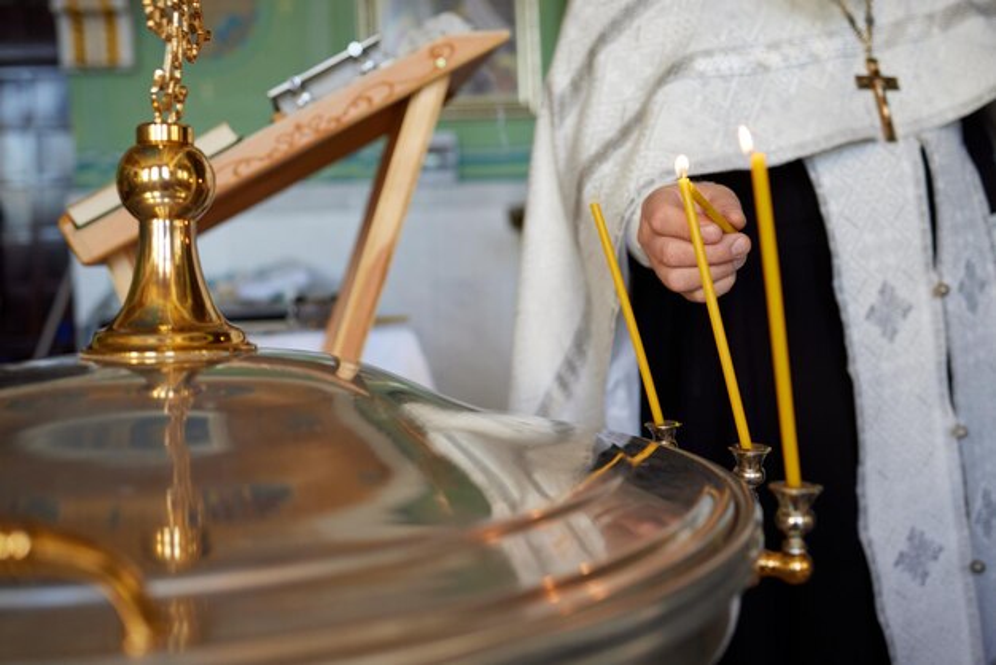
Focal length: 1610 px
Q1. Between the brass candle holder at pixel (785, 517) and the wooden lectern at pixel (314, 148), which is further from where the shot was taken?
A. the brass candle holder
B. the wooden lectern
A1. B. the wooden lectern

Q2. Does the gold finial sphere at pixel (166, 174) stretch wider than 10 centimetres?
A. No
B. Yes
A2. A. No

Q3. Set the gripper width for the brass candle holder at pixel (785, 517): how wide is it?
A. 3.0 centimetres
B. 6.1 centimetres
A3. A. 3.0 centimetres

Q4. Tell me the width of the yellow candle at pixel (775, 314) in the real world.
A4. 0.7 centimetres.

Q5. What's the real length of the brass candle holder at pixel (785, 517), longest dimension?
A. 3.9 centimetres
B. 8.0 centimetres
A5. B. 8.0 centimetres

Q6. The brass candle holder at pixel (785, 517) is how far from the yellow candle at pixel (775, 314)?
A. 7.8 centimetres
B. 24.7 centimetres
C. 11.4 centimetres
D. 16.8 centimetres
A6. C. 11.4 centimetres

